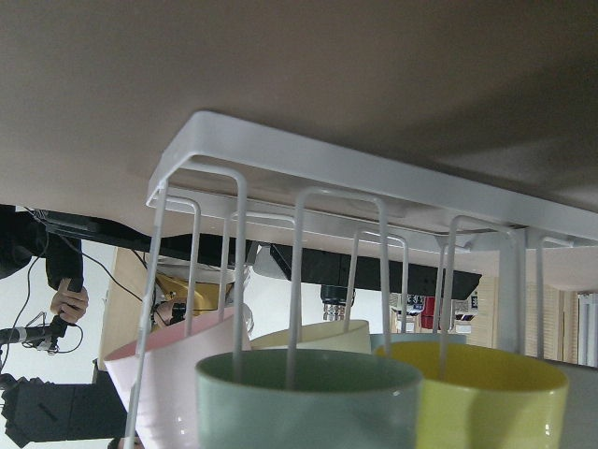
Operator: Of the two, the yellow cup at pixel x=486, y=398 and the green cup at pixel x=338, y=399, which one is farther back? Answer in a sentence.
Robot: Out of the yellow cup at pixel x=486, y=398 and the green cup at pixel x=338, y=399, the one further from the camera is the yellow cup.
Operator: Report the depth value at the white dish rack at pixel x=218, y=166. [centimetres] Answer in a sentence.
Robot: The white dish rack at pixel x=218, y=166 lies at roughly 16.3 cm from the camera.
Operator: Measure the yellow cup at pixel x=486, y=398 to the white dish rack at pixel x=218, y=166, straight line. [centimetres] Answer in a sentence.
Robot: The estimated distance from the white dish rack at pixel x=218, y=166 to the yellow cup at pixel x=486, y=398 is 12.5 cm.
